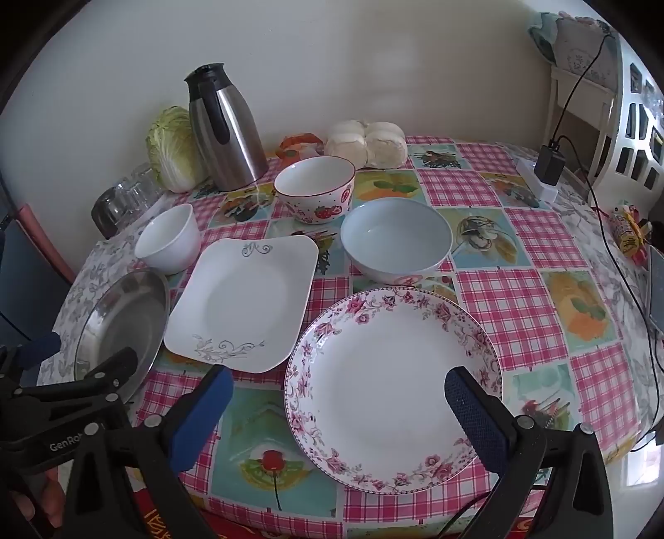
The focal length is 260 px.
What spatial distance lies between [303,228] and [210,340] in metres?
0.196

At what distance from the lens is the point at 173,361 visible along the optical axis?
0.251 meters

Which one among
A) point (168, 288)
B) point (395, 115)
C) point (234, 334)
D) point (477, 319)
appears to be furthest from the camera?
point (395, 115)

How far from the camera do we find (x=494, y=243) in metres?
0.287

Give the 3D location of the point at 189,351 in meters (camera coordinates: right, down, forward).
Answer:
(-0.153, 0.062, 0.227)

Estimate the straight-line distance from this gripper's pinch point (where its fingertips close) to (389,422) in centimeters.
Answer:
10.0

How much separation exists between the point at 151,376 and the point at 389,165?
491 mm

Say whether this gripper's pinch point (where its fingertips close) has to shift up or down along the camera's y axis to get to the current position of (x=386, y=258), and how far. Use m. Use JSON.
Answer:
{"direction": "up", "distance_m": 0.072}

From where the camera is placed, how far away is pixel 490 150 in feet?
1.436

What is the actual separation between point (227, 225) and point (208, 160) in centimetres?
17.6

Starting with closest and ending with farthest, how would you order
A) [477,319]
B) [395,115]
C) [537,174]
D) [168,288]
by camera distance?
[477,319]
[168,288]
[537,174]
[395,115]

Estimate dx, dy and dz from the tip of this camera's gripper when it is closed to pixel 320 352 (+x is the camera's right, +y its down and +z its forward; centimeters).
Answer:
(-1.6, 1.8, 9.7)

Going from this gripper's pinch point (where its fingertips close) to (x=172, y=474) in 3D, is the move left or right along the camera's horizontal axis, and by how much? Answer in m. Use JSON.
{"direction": "left", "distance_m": 0.043}

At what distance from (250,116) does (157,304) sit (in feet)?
1.262

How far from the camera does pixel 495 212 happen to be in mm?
321

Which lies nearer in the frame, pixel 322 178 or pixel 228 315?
pixel 228 315

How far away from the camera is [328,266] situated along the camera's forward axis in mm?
301

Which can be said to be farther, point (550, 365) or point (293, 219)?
point (293, 219)

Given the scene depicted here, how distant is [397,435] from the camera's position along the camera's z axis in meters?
0.179

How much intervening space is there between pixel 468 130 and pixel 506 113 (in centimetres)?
13.6

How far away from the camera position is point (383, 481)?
0.485 ft

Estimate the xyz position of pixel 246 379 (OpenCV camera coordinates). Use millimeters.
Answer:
(-89, 86, 230)

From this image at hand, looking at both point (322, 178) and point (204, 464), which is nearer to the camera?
point (204, 464)

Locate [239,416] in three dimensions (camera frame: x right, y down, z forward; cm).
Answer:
(-9.1, 11.7, 20.6)

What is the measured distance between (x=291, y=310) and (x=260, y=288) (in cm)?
6.0

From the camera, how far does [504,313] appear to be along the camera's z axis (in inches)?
9.09

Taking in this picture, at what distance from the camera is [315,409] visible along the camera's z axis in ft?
0.649
